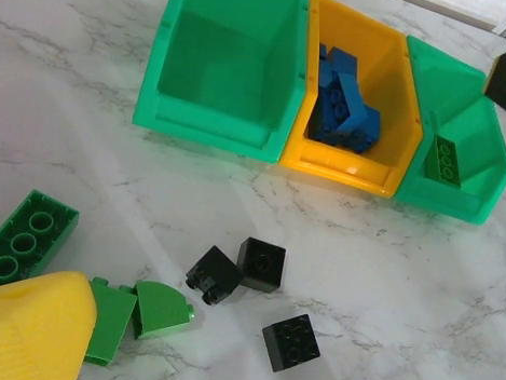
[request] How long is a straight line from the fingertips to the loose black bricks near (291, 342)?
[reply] I'd put it at 8.9 in.
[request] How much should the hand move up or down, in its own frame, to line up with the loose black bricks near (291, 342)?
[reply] Shift 7.3 in down.
